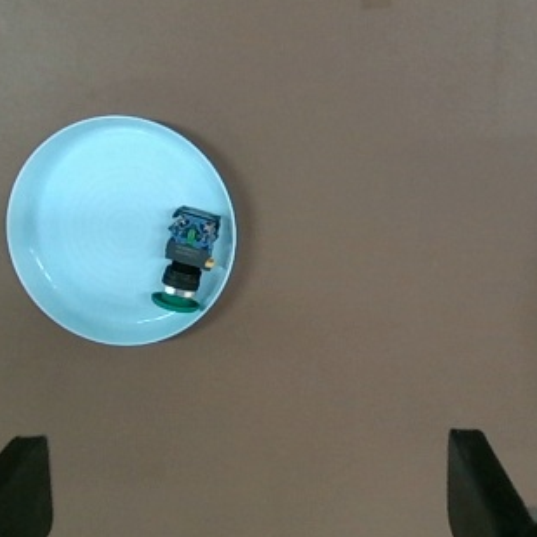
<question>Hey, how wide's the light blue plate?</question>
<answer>Approx. 18.3 cm.</answer>
